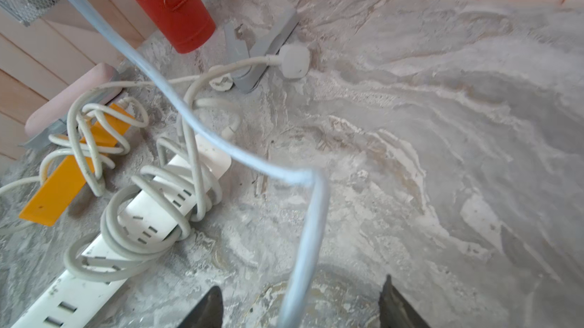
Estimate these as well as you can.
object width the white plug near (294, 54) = 3.5 cm.
